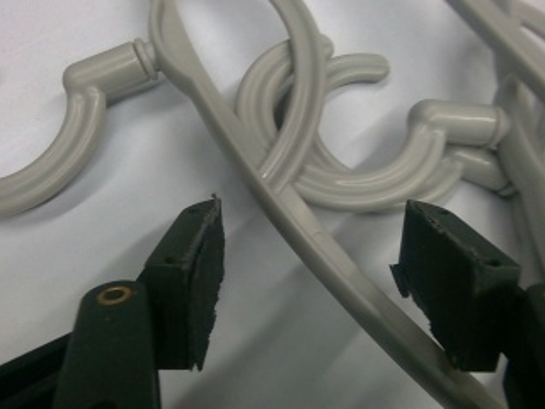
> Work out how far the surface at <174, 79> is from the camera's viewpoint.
12.5 centimetres
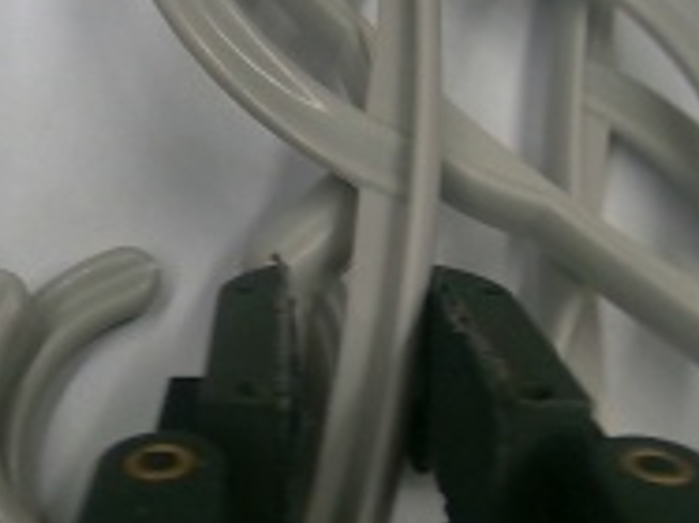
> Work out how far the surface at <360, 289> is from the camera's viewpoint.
9.8 centimetres
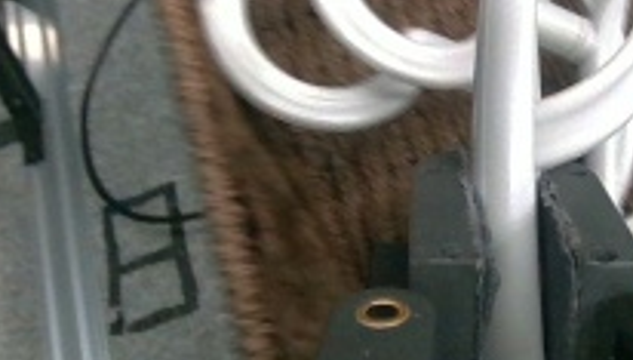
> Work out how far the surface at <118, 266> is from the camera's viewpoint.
105.9 centimetres
